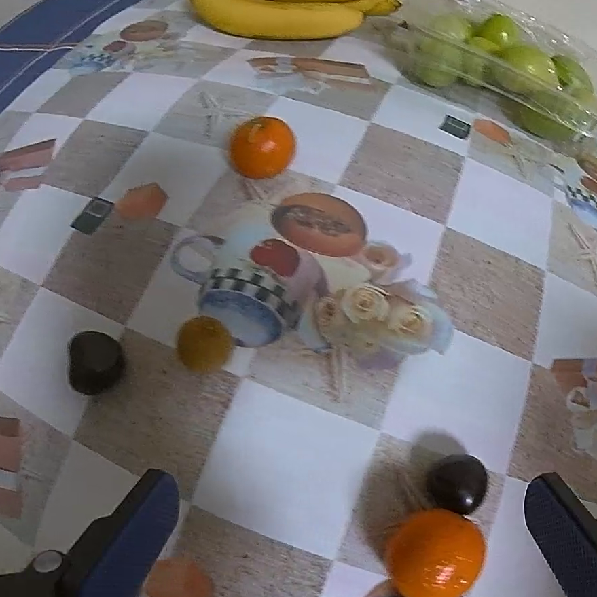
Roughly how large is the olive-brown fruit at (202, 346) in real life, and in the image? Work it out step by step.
Actual size: about 2.4 cm
Opposite edges: (193, 371), (214, 318)
Apparent size = sqrt((214 - 193)^2 + (371 - 318)^2) = 57 px
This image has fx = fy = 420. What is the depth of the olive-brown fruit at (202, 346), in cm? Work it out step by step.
Depth = focal length * actual size / apparent size = 420 * 2.4 / 57 = 17.7 cm
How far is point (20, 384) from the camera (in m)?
0.167
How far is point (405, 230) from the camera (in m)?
0.223
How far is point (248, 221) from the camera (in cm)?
21.3
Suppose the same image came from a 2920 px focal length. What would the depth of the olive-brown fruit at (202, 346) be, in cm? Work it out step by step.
Depth = focal length * actual size / apparent size = 2920 * 2.4 / 57 = 122.9 cm
